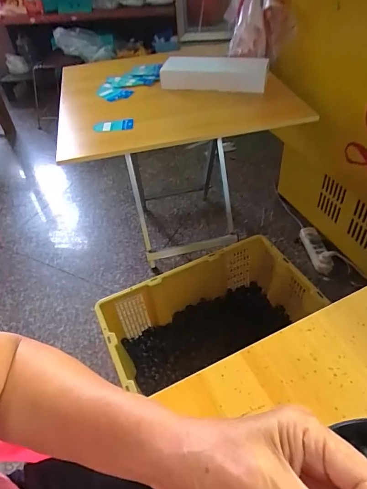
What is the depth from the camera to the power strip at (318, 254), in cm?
118.5
